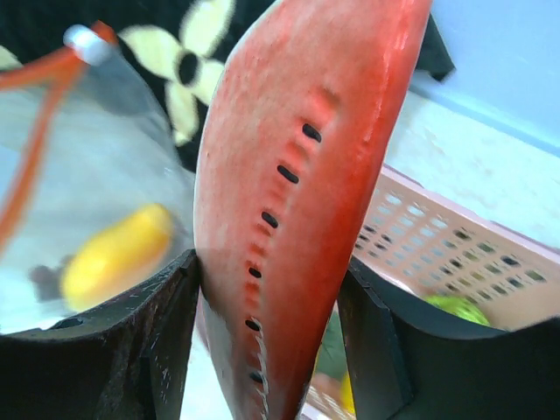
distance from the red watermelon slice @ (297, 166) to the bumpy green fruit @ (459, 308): 31.9 cm.
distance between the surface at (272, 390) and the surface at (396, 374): 5.2 cm.
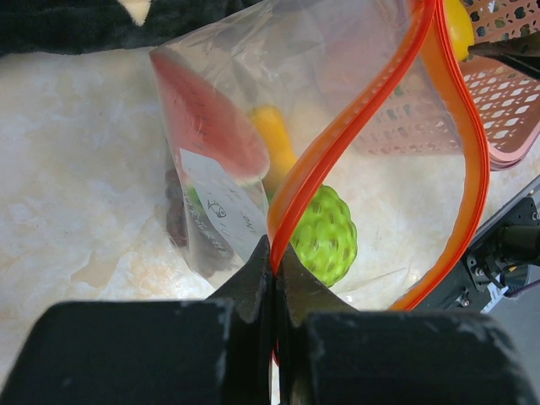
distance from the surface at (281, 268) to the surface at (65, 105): 28.2 cm.
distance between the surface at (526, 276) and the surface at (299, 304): 64.5 cm.
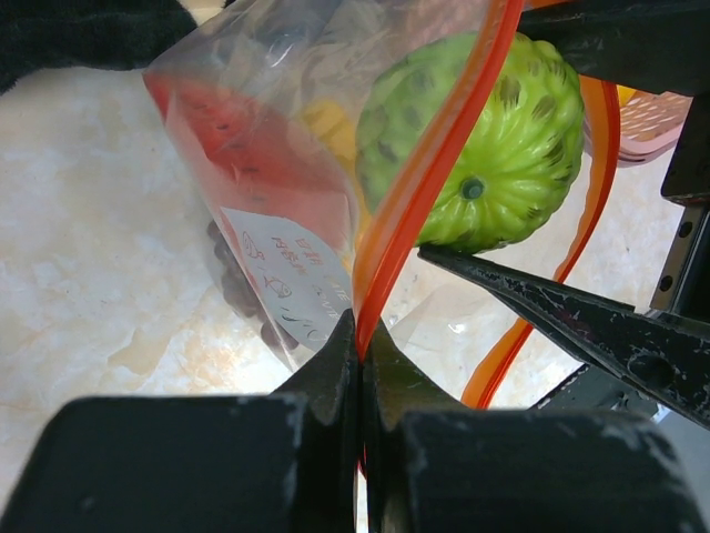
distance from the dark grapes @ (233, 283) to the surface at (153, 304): 5.7 cm.
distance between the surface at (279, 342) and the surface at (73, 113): 21.3 cm.
